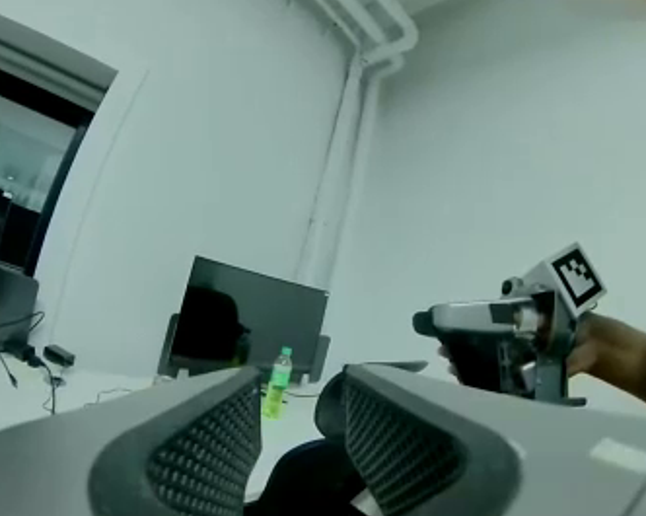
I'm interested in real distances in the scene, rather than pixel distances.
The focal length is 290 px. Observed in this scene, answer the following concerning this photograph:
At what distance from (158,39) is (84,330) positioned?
1159 millimetres

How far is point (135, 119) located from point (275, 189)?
69.6 centimetres

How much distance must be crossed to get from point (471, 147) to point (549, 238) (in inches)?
23.49

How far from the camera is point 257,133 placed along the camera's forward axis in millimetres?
1296

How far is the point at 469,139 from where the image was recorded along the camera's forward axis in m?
1.36

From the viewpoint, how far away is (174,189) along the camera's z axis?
3.404ft

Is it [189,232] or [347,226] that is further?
[347,226]

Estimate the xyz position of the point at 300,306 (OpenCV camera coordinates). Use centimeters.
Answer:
(-9.1, 20.1, 120.2)

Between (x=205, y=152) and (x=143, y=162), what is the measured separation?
26.4cm

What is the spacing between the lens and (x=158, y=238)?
100.9 cm

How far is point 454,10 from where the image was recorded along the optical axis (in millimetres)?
1565

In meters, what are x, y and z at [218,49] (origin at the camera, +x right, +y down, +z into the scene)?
(-0.475, -0.952, 1.108)

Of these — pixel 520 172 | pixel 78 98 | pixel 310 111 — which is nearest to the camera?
pixel 78 98

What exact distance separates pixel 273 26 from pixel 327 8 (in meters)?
0.37

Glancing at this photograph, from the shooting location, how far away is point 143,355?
3.208ft

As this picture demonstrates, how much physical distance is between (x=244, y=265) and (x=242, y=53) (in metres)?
1.03

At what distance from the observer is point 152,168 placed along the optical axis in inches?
38.24

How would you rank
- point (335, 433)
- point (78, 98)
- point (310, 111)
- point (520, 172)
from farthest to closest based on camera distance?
point (310, 111), point (520, 172), point (78, 98), point (335, 433)

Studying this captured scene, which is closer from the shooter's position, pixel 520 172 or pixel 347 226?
pixel 520 172

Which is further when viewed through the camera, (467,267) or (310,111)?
(310,111)

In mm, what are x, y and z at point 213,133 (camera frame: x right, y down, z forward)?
(-468, -528, 1133)

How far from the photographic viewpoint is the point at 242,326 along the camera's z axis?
40.72 inches

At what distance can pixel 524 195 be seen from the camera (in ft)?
3.75
